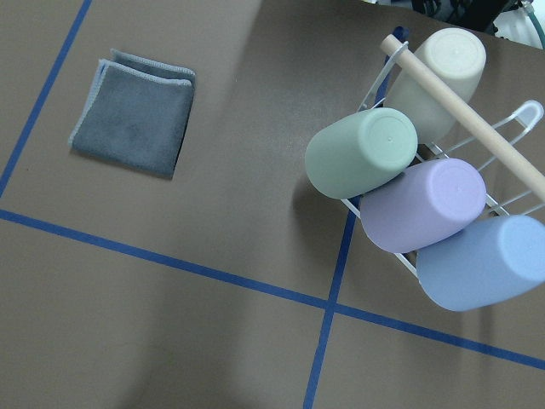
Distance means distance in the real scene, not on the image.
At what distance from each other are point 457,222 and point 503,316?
214 mm

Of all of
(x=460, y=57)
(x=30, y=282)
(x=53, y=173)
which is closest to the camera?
(x=460, y=57)

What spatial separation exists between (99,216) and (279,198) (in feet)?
0.680

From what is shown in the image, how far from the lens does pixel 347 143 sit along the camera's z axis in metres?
0.333

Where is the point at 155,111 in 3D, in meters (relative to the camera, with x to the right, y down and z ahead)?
(-0.141, -0.110, 0.469)

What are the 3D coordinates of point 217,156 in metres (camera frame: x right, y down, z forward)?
(-0.067, -0.056, 0.470)

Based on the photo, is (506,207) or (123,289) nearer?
(123,289)

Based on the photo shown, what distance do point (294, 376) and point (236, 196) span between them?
0.681 ft

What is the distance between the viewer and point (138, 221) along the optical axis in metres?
0.449

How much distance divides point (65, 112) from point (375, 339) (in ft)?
1.473

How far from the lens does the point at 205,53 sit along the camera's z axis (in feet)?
1.641

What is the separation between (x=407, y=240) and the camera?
14.16 inches

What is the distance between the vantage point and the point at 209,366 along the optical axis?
41.8 centimetres

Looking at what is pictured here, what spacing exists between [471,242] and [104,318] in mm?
371

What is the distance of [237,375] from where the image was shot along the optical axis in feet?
1.371

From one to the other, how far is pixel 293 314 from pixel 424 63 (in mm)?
285

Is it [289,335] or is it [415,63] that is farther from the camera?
[289,335]

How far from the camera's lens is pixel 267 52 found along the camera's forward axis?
505mm

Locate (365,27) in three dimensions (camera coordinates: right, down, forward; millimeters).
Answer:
(122, -232, 520)

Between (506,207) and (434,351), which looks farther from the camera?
(506,207)

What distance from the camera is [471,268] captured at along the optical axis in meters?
0.326

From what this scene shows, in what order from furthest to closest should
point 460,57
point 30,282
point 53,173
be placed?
point 53,173, point 30,282, point 460,57

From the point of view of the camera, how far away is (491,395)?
0.425 metres
